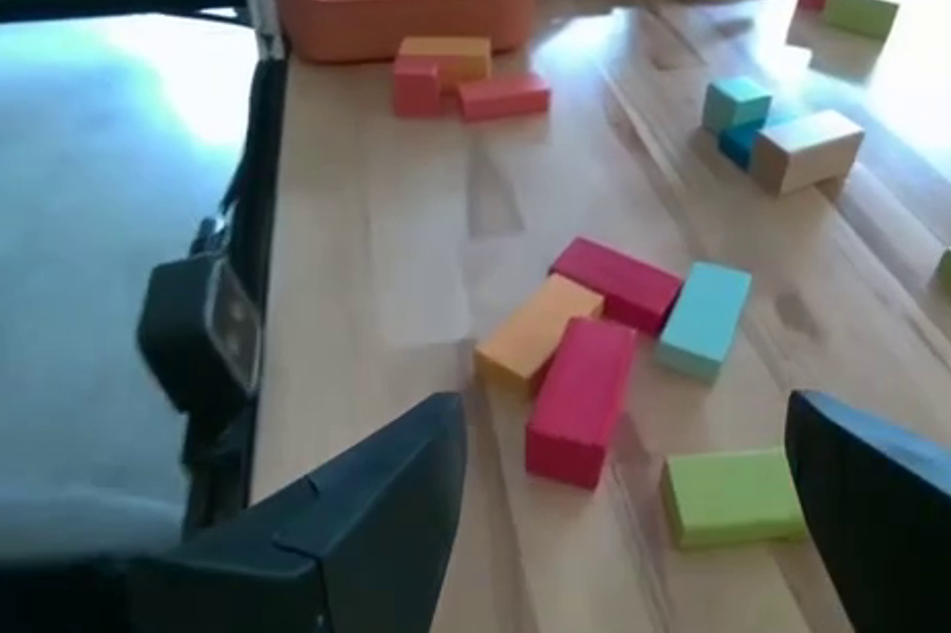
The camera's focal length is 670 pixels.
[request] Guess the length of the smaller red bar near <580, 401>. Give it in millimetres. Tell me briefly.
[reply] About 66 mm.
[request] For this image, determine the depth of the blue block near <697, 333>. Give it in millimetres. Tell me briefly.
[reply] I'd say 295 mm.
[request] What gripper opening do I need for the smaller red bar near <580, 401>? Give it in millimetres. Tell me briefly.
[reply] It's about 30 mm across.
[request] Hey, how wide's the blue block near <697, 333>? Give it in millimetres. Tell me briefly.
[reply] I'd estimate 28 mm.
[request] Estimate how far from the lens the smaller red bar near <580, 401> is. Give it in millimetres. Tell me briefly.
[reply] That's 251 mm.
